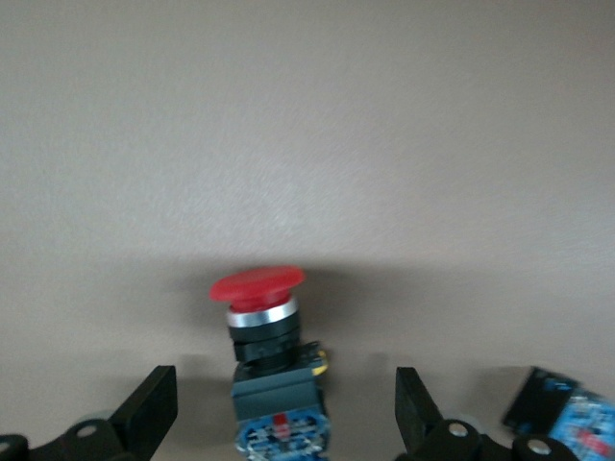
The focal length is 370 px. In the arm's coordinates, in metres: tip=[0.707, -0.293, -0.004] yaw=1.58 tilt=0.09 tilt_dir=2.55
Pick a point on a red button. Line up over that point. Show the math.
Red button: at (259, 327)
Going straight down, the gripper lands at: (287, 375)
Offset right in the picture: about -0.010 m
Offset up in the picture: about 0.027 m
Picture right, in the arm's axes = (cos(yaw), sin(yaw)) = (cos(1.58), sin(1.58)) = (-0.009, 1.000)
Picture up, in the arm's axes = (-sin(yaw), cos(yaw)) = (-1.000, -0.009)
Move = offset right * picture right + offset up * picture up = -0.010 * (-0.009, 1.000) + 0.027 * (-1.000, -0.009) = (-0.027, -0.010) m
New position = tip + move = (0.707, -0.293) + (-0.027, -0.010) = (0.680, -0.303) m
Distance to move = sqrt((-0.027)^2 + (-0.010)^2) = 0.029 m
Lined up before moving (within 0.02 m)? 0.029 >= 0.02, so no
